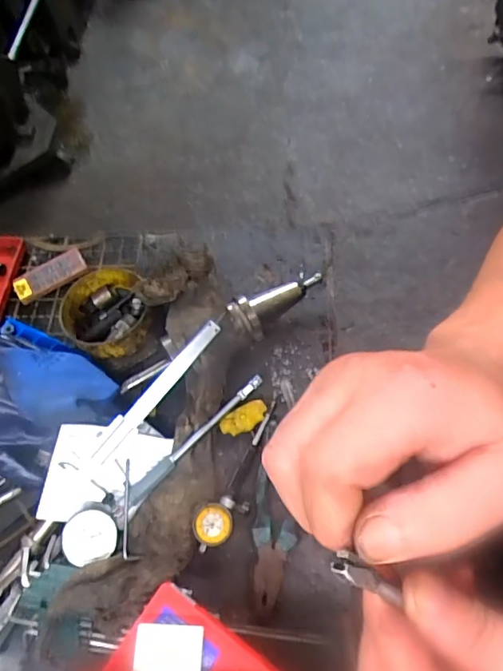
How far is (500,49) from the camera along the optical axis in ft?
5.204

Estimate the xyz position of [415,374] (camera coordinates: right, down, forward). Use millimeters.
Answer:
(62, 15, 186)

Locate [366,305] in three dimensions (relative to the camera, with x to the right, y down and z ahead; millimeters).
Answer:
(382, -99, 1635)

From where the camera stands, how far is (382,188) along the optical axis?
171.2 centimetres

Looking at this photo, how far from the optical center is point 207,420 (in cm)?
55.9

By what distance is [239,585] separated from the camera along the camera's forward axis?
486 millimetres

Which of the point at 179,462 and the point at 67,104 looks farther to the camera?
the point at 67,104

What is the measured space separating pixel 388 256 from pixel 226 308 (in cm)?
90.9

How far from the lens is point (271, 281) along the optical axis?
2.126 ft

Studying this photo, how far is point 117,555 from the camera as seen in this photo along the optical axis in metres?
0.496

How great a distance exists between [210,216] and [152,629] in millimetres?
1400

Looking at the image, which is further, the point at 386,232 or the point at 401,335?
the point at 401,335

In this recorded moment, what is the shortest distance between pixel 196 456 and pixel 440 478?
399mm

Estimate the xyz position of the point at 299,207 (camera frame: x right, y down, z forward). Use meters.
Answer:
(0.167, -0.450, 1.736)

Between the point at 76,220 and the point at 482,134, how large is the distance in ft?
4.632

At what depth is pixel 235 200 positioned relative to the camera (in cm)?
165.9

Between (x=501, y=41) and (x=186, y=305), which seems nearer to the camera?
(x=186, y=305)

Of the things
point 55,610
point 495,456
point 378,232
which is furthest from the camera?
point 378,232

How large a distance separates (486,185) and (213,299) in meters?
1.323

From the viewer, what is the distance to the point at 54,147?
5.954 ft

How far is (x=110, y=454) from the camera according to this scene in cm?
52.8

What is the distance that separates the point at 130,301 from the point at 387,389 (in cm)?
49.5

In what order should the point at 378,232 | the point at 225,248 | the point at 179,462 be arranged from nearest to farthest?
the point at 179,462, the point at 225,248, the point at 378,232
